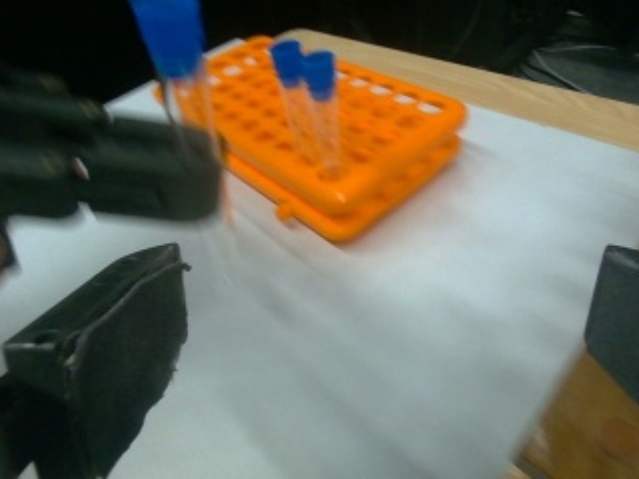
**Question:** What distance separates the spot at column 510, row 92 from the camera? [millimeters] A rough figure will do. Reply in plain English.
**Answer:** I'd estimate 404mm.

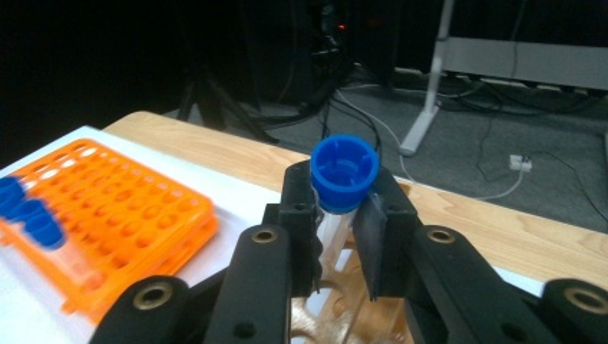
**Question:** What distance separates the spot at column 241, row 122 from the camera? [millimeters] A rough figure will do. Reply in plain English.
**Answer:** I'd estimate 1557mm.

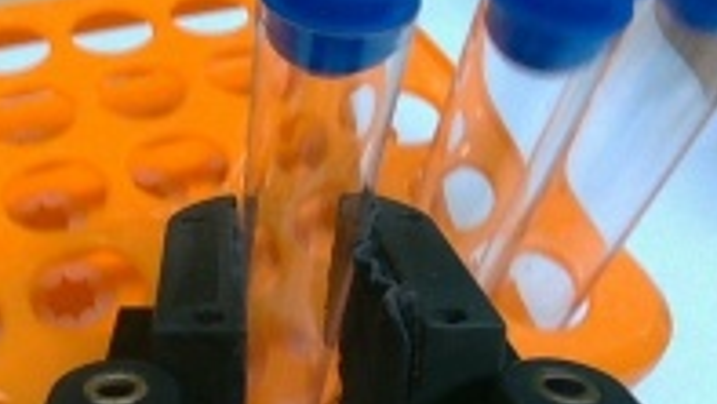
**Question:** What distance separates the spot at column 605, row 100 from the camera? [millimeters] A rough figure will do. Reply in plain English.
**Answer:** I'd estimate 105mm.

